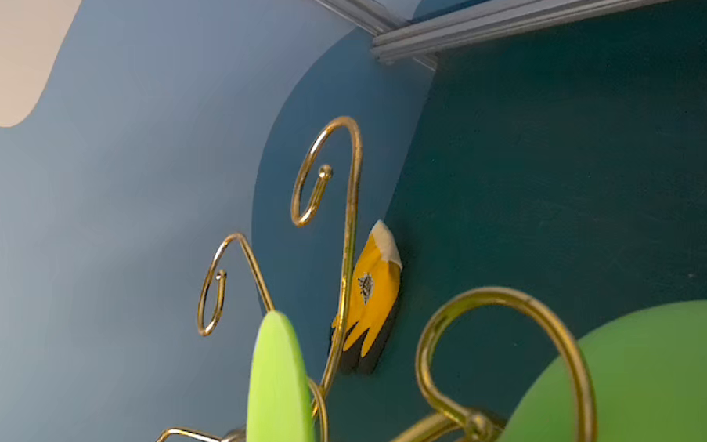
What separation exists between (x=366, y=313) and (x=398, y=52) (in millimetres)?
368

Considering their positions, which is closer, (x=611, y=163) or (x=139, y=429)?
(x=611, y=163)

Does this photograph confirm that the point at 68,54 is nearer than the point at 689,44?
No

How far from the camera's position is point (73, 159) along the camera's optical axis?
2.198 feet

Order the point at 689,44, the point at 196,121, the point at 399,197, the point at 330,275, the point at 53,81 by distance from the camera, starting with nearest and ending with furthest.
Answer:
the point at 689,44 < the point at 53,81 < the point at 196,121 < the point at 399,197 < the point at 330,275

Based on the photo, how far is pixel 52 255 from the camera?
67.7 centimetres

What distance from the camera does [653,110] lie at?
1.650ft

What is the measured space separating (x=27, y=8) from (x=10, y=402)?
0.485m

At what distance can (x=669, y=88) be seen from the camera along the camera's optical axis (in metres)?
0.496

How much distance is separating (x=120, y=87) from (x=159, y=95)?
0.170 ft

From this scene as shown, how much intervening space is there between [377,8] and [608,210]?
1.502ft

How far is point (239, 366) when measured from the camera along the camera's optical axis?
0.824 metres

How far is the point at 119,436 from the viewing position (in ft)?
2.481

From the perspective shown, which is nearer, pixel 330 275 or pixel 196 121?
pixel 196 121

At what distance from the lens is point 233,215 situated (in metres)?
0.782

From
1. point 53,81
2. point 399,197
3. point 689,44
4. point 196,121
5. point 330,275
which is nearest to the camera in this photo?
point 689,44

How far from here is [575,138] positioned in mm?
569

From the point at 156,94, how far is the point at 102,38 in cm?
9.7

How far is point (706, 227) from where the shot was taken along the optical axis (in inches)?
17.12

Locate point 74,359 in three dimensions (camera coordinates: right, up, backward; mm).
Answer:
(-388, -176, -710)

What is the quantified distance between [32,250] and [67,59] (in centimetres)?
24.0

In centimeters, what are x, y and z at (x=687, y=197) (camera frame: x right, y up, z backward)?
(26.6, 2.0, -45.5)

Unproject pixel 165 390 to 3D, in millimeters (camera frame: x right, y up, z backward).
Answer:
(-282, -231, -777)
